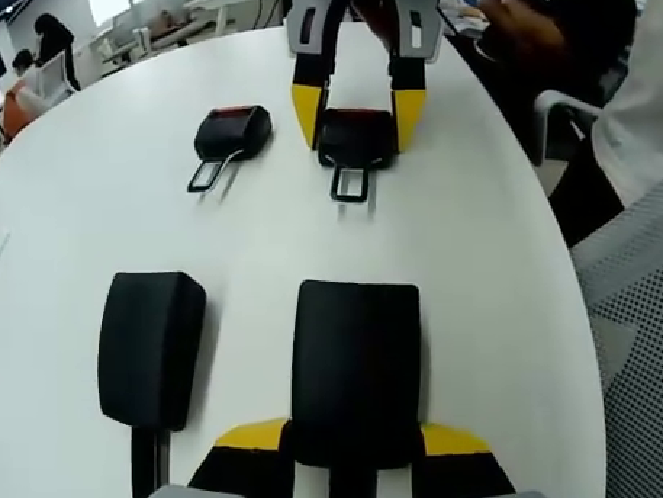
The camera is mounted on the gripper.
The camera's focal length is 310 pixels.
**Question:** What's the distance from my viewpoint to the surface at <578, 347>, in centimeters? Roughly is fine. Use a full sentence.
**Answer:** The surface at <578, 347> has a depth from the camera of 12 cm.

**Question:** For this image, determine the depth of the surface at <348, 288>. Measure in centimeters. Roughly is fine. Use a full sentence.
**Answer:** The surface at <348, 288> has a depth from the camera of 12 cm.

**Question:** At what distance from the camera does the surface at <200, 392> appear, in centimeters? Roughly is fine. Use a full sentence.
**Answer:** The range from the camera to the surface at <200, 392> is 12 cm.

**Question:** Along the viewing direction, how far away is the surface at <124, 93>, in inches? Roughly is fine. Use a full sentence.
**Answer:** The surface at <124, 93> has a depth from the camera of 13 in.

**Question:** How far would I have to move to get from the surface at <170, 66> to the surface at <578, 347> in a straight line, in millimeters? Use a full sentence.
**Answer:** The estimated distance from the surface at <578, 347> to the surface at <170, 66> is 565 mm.

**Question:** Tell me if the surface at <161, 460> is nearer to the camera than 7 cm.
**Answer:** no

